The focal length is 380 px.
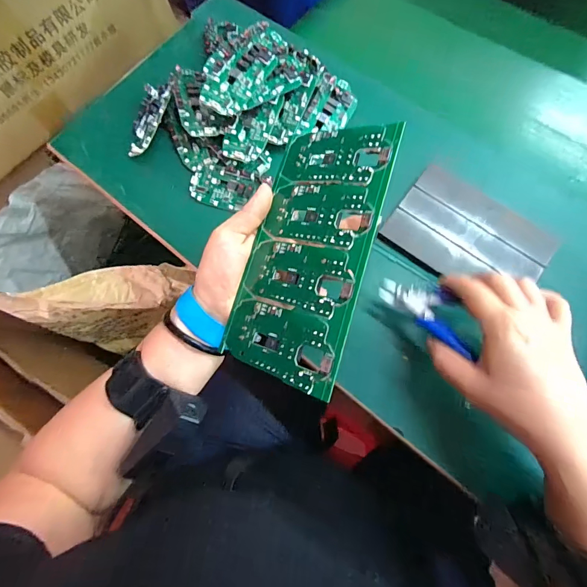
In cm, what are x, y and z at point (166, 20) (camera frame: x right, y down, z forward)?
(-21.0, -46.1, 59.4)

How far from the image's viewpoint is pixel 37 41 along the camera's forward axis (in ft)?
1.580

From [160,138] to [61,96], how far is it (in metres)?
0.272

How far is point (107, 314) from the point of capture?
0.665 m

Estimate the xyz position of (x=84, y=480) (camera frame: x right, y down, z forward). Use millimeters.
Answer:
(-156, 137, 315)

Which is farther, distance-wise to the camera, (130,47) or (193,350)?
(130,47)

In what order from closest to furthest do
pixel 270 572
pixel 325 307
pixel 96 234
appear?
1. pixel 325 307
2. pixel 270 572
3. pixel 96 234

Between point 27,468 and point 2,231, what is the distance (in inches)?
16.94

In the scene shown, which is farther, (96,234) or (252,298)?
(96,234)

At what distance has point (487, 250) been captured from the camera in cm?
35.2

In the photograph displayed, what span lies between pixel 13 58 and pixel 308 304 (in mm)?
529

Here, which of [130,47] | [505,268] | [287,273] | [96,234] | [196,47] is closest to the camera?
[287,273]

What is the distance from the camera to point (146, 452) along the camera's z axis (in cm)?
29.1

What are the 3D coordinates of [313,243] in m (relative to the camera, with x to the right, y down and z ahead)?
(0.016, -0.039, 0.270)

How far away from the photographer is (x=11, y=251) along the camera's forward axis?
629mm

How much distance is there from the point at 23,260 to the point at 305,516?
605 millimetres

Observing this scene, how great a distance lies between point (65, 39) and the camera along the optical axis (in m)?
0.506

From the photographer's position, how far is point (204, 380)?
33.4 centimetres

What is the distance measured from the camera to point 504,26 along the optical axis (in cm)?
47.1

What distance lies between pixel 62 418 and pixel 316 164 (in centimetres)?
28.7

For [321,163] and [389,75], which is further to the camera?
[389,75]

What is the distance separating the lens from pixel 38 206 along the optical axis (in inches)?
24.29

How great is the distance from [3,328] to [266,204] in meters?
0.653
